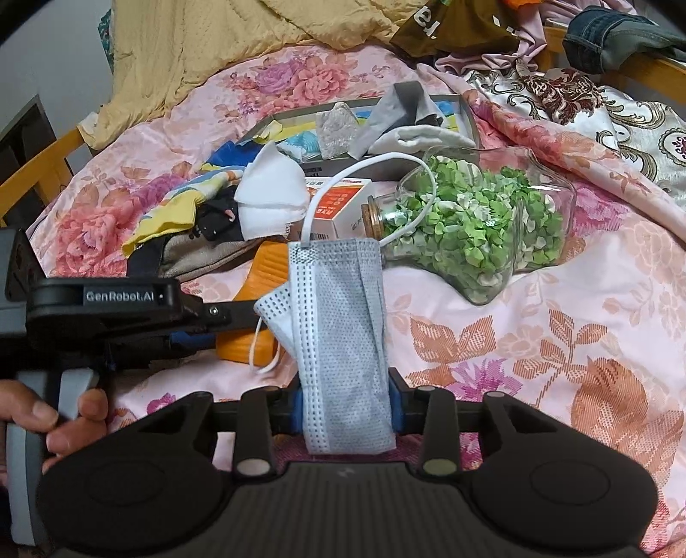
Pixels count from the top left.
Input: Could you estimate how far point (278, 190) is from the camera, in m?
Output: Roughly 0.252 metres.
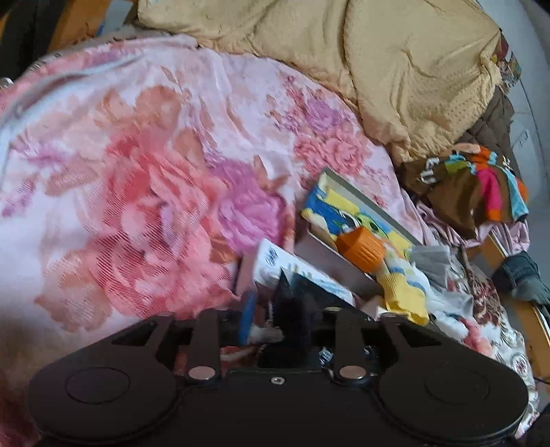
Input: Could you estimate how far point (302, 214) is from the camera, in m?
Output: Roughly 0.299 metres.
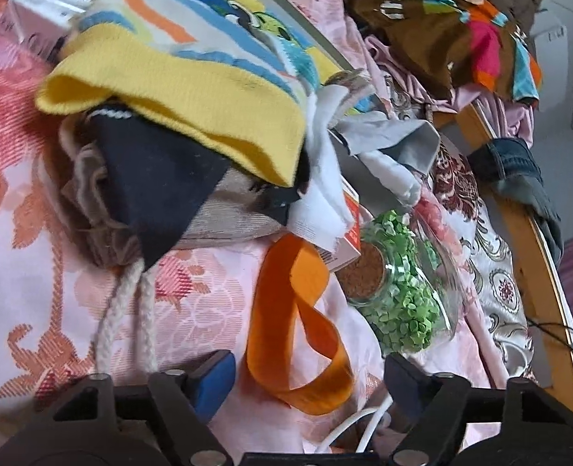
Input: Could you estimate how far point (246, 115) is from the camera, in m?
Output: Roughly 0.117 metres.
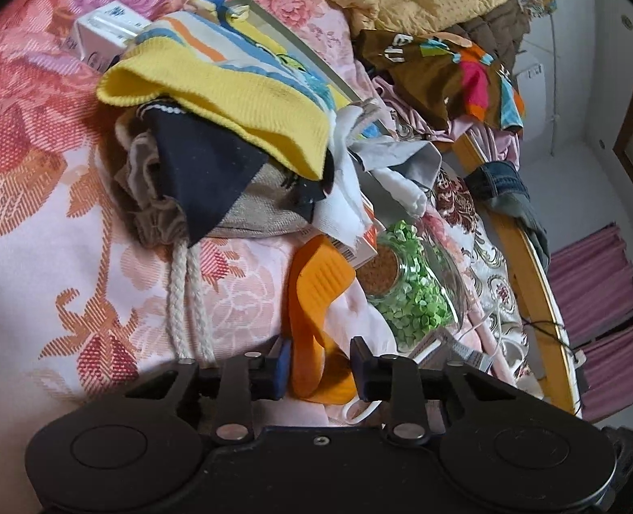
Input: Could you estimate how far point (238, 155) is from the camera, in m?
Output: Roughly 0.102 metres.
